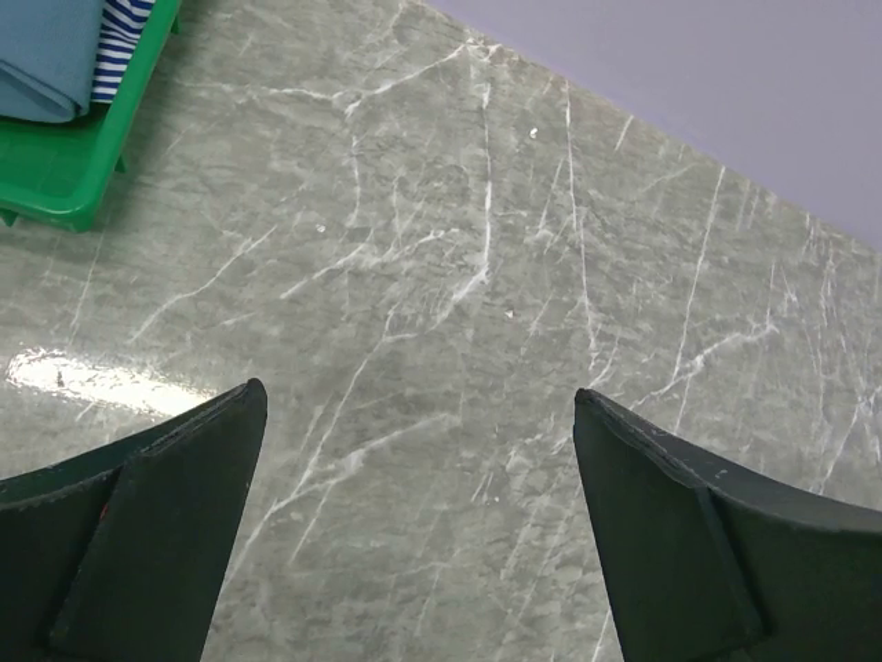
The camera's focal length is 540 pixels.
Which side would I find the cloth located at (47,35) on relative to my fingers, left or right?
[A] left [B] right
A
Tell me how far into the scene the cloth located at (47,35) sits, measured from the camera.
[A] 20.0 cm [B] 32.7 cm
B
